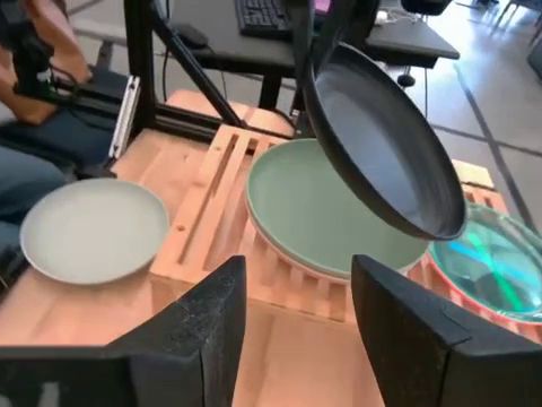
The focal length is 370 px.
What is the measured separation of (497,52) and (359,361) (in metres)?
5.07

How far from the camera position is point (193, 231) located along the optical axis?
364mm

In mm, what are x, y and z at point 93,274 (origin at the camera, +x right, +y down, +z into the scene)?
(-236, 94, 481)

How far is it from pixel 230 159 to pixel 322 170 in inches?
4.45

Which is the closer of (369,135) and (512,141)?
(369,135)

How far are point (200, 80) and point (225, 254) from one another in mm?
414

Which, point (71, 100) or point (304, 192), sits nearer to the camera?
point (304, 192)

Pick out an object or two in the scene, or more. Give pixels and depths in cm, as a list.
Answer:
- mint-green plate [317,215]: 37.7 cm

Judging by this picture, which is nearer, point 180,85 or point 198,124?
point 198,124

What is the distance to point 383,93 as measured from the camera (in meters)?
0.36

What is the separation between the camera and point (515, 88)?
361.9cm

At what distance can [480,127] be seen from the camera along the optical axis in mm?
2884

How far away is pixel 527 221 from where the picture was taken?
84.29 inches

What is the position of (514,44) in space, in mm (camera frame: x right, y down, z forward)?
(3155, -2057, 4744)

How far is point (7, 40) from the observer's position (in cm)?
65.7

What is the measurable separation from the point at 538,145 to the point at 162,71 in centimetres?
309.4

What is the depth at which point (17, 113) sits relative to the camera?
1031mm

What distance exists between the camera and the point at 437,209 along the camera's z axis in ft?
1.01
